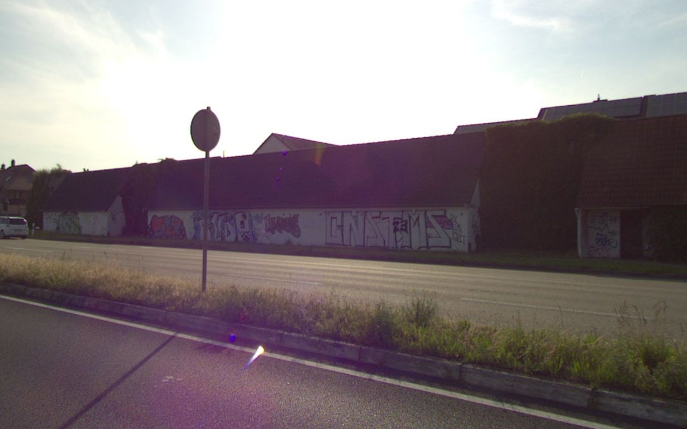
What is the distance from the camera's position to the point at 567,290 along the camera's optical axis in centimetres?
1314

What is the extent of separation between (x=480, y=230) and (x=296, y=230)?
11330 millimetres

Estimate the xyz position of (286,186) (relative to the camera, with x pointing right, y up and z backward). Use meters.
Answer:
(-3.88, 1.85, -37.64)

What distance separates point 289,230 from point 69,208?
2752 cm

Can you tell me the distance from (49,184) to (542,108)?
5049 centimetres

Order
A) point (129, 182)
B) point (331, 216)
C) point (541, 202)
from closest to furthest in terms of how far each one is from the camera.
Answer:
point (541, 202)
point (331, 216)
point (129, 182)

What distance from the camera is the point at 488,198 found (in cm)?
3134

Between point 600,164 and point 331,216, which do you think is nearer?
point 600,164

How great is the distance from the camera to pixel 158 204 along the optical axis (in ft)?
144

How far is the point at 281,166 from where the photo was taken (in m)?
39.4

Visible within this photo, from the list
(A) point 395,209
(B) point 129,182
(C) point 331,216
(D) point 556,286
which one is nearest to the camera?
(D) point 556,286

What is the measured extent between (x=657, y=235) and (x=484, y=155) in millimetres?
9101

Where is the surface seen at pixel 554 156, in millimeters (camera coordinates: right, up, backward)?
(10471, 2840, -29921)

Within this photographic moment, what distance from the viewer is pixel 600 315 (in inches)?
358

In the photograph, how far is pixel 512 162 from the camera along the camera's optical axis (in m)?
31.2

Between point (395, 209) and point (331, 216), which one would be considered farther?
point (331, 216)

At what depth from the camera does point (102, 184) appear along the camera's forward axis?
51320 millimetres

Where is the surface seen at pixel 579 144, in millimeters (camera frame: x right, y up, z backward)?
(11325, 3365, -29024)

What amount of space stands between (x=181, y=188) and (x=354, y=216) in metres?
17.3

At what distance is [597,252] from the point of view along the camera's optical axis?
27949 mm

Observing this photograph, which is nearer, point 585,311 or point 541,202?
point 585,311

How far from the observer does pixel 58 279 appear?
9.31m

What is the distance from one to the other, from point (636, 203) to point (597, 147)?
12.9 ft
